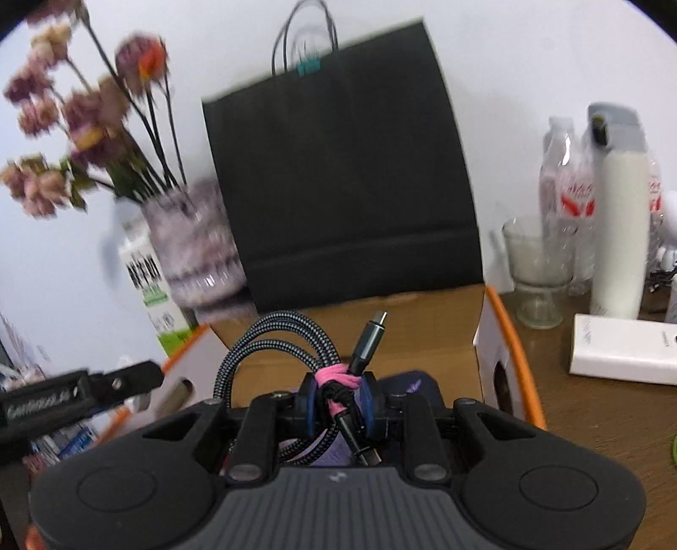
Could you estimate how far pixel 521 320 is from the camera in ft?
1.052

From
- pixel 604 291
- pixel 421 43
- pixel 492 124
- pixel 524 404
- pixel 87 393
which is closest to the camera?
pixel 87 393

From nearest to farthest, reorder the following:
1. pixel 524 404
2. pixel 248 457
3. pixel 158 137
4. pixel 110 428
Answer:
pixel 248 457
pixel 524 404
pixel 110 428
pixel 158 137

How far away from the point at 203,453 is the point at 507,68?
45.1cm

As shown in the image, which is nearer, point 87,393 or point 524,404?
point 87,393

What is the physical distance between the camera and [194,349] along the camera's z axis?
0.341m

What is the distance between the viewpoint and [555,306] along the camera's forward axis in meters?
0.281

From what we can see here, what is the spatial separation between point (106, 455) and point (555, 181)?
424 mm

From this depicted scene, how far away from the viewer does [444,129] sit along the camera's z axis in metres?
0.226

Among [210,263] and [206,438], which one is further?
[210,263]

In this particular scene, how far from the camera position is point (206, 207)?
13.23 inches

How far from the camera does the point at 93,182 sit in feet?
0.977

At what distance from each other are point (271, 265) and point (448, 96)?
248mm

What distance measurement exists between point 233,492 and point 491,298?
10.14 inches

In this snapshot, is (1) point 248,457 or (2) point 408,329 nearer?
(1) point 248,457

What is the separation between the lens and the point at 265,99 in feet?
0.867

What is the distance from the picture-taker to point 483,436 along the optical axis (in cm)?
6.7

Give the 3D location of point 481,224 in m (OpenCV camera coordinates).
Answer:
(0.185, -0.106, 0.372)

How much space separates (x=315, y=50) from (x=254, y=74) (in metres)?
0.090

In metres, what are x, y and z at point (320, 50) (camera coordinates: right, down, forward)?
(-0.025, -0.325, 0.303)

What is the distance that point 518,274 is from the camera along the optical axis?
0.291m

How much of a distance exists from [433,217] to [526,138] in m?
0.199

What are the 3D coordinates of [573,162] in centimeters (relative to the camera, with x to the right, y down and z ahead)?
(27.2, -16.7, 26.4)
